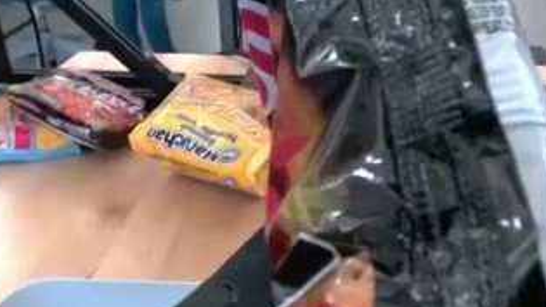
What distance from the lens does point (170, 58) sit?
81.8cm

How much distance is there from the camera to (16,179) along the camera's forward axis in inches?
21.79

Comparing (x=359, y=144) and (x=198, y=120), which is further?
(x=198, y=120)

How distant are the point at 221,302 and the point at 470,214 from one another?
3.2 centimetres

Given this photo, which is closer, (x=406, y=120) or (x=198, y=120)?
(x=406, y=120)

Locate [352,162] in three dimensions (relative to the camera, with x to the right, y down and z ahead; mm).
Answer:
(11, 1, 74)

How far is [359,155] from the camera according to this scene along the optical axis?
2.90 inches

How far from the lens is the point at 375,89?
7.4 centimetres

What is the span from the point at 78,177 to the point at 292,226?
0.514 metres

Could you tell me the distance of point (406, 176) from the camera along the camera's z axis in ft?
0.230

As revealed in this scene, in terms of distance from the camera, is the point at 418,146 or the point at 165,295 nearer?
the point at 418,146

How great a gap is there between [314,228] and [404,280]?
1.3 cm

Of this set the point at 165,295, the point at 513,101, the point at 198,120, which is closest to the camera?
the point at 513,101

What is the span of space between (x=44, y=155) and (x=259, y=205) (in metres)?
0.235

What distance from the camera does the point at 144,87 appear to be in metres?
0.685

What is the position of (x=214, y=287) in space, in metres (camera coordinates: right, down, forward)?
(-0.007, 0.017, 0.072)

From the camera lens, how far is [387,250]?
68mm

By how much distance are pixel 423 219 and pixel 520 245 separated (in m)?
0.012

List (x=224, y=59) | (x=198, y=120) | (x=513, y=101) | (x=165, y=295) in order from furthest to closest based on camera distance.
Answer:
(x=224, y=59), (x=198, y=120), (x=165, y=295), (x=513, y=101)

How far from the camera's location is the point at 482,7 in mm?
69

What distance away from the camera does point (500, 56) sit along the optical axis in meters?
0.066

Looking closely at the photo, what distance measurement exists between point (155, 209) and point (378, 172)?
449 mm

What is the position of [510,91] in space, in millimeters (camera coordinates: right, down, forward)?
(28, -7, 65)
